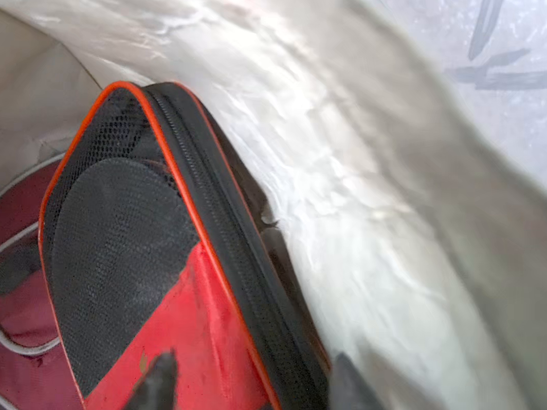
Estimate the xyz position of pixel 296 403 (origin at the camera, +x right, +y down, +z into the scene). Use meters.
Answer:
(0.007, 0.062, 0.124)

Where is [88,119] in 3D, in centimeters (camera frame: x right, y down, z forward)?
(-9.5, -4.1, 16.8)

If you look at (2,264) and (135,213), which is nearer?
(135,213)

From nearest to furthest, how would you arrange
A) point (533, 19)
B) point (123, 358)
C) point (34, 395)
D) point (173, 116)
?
point (173, 116) < point (123, 358) < point (34, 395) < point (533, 19)

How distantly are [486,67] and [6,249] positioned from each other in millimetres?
534

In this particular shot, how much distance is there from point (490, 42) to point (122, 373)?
1.619 feet

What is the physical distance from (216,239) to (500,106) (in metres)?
0.468

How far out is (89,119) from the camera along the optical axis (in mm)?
167

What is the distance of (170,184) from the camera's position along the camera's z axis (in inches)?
5.62

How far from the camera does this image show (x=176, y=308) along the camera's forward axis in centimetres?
15.0

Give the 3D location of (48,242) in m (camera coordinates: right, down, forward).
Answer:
(-0.147, 0.022, 0.219)

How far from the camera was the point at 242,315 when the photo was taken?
0.128 m

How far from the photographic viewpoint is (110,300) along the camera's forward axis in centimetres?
18.3

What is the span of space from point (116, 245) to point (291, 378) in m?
0.104

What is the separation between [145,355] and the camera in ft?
0.554

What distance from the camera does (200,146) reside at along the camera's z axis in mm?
135

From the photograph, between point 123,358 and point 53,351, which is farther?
point 53,351

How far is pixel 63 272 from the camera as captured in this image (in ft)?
0.691

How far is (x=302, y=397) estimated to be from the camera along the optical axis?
12.5 cm

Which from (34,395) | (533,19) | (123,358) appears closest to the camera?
(123,358)

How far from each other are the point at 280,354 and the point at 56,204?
16.4 centimetres

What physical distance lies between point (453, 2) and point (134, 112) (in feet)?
1.456

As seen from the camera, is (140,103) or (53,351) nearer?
(140,103)
